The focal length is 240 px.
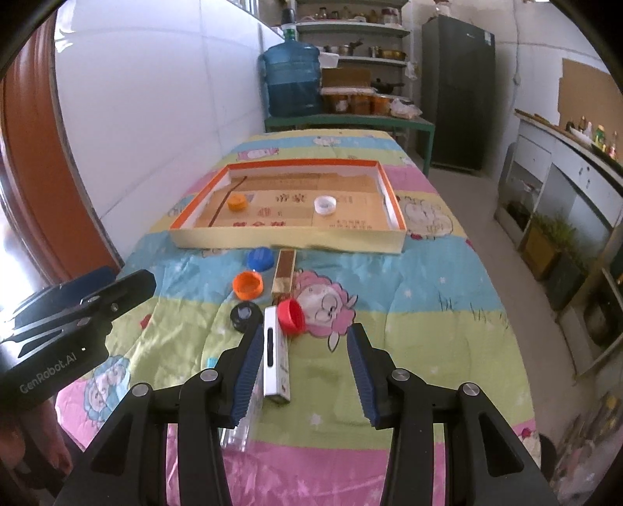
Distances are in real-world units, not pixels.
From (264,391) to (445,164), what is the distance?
7.578ft

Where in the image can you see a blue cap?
[259,258]

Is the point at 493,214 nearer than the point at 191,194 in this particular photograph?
No

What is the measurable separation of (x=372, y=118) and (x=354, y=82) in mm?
250

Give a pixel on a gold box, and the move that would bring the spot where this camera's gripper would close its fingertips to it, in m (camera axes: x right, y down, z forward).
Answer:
(285, 272), offset (-0.022, -0.030, 0.105)

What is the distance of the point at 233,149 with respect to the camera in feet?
2.121

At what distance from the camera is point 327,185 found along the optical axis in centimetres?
39.5

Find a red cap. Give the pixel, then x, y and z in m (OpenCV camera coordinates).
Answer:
[291,317], at (-0.013, 0.042, 0.193)

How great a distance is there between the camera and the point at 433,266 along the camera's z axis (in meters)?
0.252

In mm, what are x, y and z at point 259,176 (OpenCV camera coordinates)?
(-93, -176, 446)

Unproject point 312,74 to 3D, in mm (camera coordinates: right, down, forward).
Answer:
(24, -885, 847)

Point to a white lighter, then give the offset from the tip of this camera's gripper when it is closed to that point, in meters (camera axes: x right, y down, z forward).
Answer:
(276, 354), offset (-0.023, 0.028, 0.037)

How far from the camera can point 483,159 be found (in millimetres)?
1655

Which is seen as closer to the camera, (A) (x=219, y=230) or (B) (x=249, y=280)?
(B) (x=249, y=280)

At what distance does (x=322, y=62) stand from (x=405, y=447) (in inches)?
61.53

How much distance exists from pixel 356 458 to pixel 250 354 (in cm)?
11.5

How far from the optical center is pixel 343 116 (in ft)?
3.036

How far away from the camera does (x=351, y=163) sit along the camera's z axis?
16.30 inches

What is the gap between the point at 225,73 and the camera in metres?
0.530

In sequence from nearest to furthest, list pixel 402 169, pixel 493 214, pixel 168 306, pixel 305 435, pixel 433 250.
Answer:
pixel 305 435, pixel 168 306, pixel 433 250, pixel 402 169, pixel 493 214

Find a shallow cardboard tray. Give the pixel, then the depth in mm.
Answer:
(288, 245), 277 mm

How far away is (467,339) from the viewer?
181 millimetres

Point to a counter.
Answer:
[564, 164]
